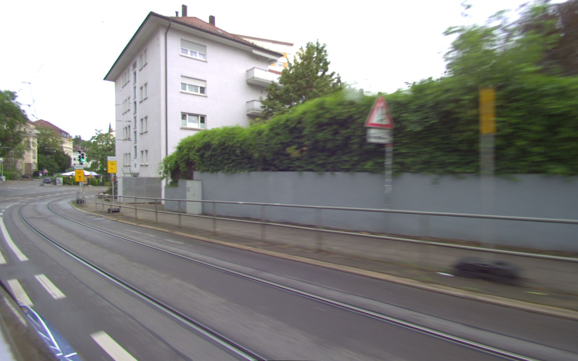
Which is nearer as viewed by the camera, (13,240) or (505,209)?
(505,209)

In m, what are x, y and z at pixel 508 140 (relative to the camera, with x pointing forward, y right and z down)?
(5.81, 4.33, -0.74)

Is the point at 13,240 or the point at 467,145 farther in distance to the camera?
the point at 13,240

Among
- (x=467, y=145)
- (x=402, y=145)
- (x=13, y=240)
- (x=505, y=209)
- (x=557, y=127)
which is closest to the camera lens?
(x=557, y=127)

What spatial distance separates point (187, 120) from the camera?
27335 millimetres

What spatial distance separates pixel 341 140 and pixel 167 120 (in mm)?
18672

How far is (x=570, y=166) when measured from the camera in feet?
17.2

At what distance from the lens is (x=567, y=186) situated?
531cm

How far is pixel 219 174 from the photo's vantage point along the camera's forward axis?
40.0ft

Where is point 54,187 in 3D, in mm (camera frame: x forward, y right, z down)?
(67920, -51936, 1829)

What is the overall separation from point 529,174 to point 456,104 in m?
1.86

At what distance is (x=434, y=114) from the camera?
670 cm

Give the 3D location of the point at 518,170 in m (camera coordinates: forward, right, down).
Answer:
(5.77, 4.49, -0.17)

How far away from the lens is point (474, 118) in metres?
6.07

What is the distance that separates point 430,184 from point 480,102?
6.23 feet

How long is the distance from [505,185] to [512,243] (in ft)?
3.64

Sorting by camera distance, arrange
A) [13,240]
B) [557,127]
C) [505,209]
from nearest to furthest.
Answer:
[557,127] → [505,209] → [13,240]

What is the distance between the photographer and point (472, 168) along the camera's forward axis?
20.6 feet

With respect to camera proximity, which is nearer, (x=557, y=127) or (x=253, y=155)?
(x=557, y=127)

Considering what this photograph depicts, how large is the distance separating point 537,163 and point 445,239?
220cm

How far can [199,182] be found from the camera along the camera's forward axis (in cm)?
1322

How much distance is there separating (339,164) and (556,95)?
4.61 metres

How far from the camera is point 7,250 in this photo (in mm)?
7282
